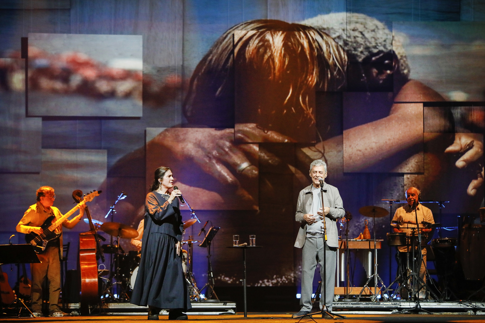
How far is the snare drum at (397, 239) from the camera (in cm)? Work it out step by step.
Edges: (387, 239), (406, 239)
Physical size ≈ 24.2 cm
Size in the image = 406 - 387 = 19 px
Focal length ≈ 1110 px
Depth = focal length * physical size / size in the image = 1110 * 24.2 / 19 = 1413.8 cm
